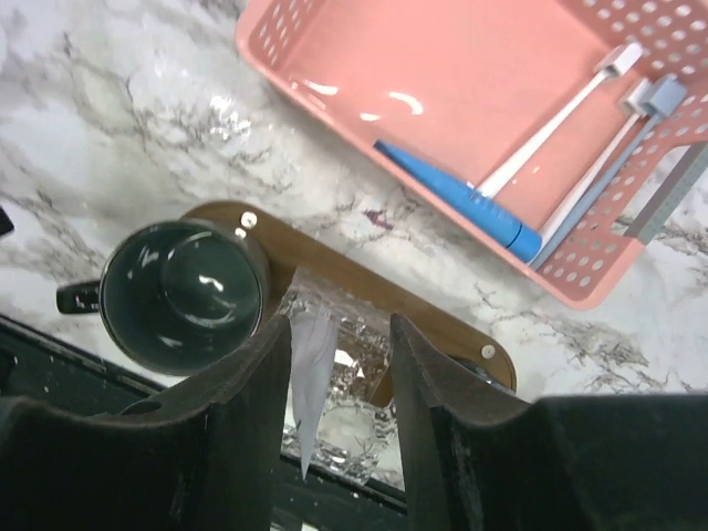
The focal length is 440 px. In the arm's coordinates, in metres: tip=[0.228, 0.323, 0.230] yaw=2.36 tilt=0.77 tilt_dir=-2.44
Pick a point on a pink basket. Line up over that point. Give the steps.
Pink basket: pixel (456, 80)
Where the gripper would land: (333, 270)
Offset right in the image ~ 0.103 m
Offset up in the image ~ 0.149 m
Image right, in the arm's axes = (cos(yaw), sin(yaw)) = (cos(2.36), sin(2.36)) = (-0.710, 0.704)
Image up, in the arm's axes = (-sin(yaw), cos(yaw)) = (-0.704, -0.710)
Move = offset right * image right + offset up * image up = 0.103 * (-0.710, 0.704) + 0.149 * (-0.704, -0.710) = (-0.178, -0.033) m
Goal = tip + move = (0.228, 0.323) + (-0.178, -0.033) = (0.050, 0.290) m
Length of the move = sqrt((-0.178)**2 + (-0.033)**2) = 0.181 m
Already lined up (within 0.02 m)? 0.181 >= 0.02, so no
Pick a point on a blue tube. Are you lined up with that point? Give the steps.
Blue tube: pixel (517, 237)
Where the gripper would land: (333, 270)
Offset right in the image ~ 0.141 m
Offset up in the image ~ 0.023 m
Image right, in the arm's axes = (cos(yaw), sin(yaw)) = (cos(2.36), sin(2.36)) = (-0.710, 0.704)
Image up, in the arm's axes = (-sin(yaw), cos(yaw)) = (-0.704, -0.710)
Move = offset right * image right + offset up * image up = 0.141 * (-0.710, 0.704) + 0.023 * (-0.704, -0.710) = (-0.116, 0.083) m
Goal = tip + move = (0.228, 0.323) + (-0.116, 0.083) = (0.112, 0.406) m
Length of the move = sqrt((-0.116)**2 + 0.083**2) = 0.143 m
Lined up (within 0.02 m)? 0.143 >= 0.02, so no
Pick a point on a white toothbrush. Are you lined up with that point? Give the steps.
White toothbrush: pixel (621, 60)
Where the gripper would land: (333, 270)
Offset right in the image ~ 0.220 m
Offset up in the image ~ 0.154 m
Image right, in the arm's axes = (cos(yaw), sin(yaw)) = (cos(2.36), sin(2.36)) = (-0.710, 0.704)
Image up, in the arm's axes = (-sin(yaw), cos(yaw)) = (-0.704, -0.710)
Move = offset right * image right + offset up * image up = 0.220 * (-0.710, 0.704) + 0.154 * (-0.704, -0.710) = (-0.265, 0.046) m
Goal = tip + move = (0.228, 0.323) + (-0.265, 0.046) = (-0.037, 0.369) m
Length of the move = sqrt((-0.265)**2 + 0.046**2) = 0.269 m
Lined up (within 0.02 m)? 0.269 >= 0.02, so no
